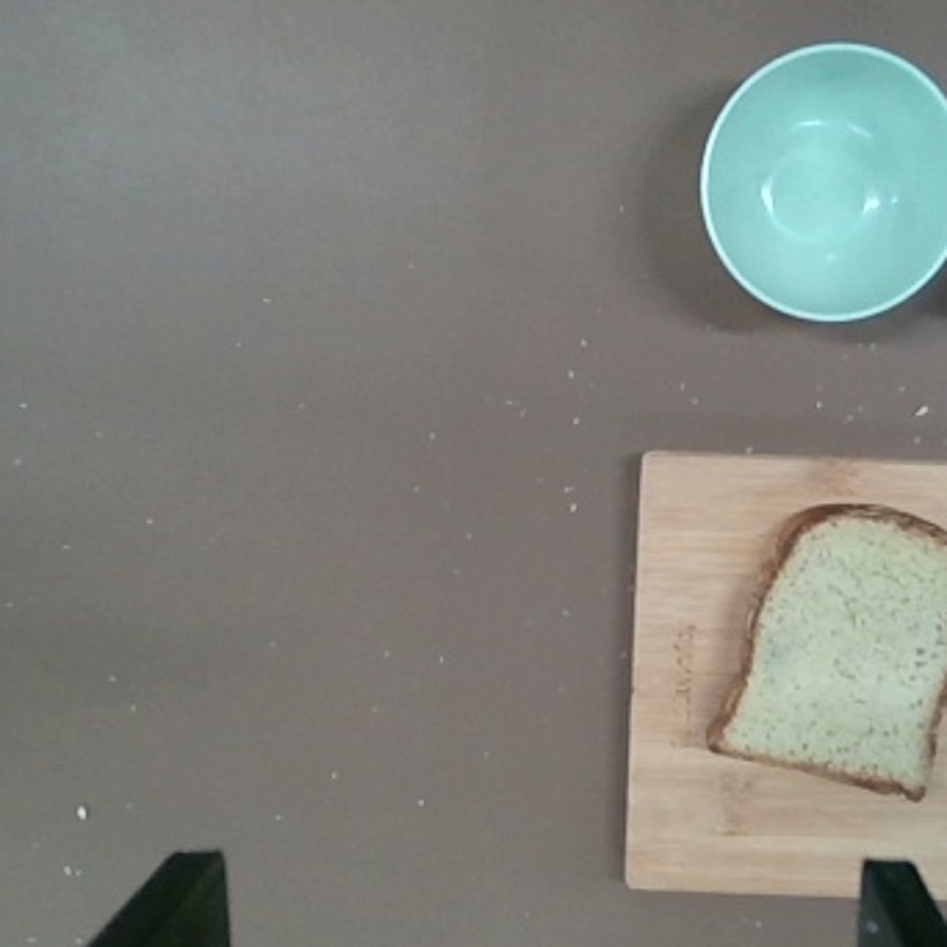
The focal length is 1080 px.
Operator: Moving sideways at a steady speed, the green bowl at <834, 156> would exit the picture quickest by heading which way, left or right?
Robot: right
Operator: Taking max over x of the image's centre point and the green bowl at <834, 156>, which would be picked, the object or the centre?
Robot: the object
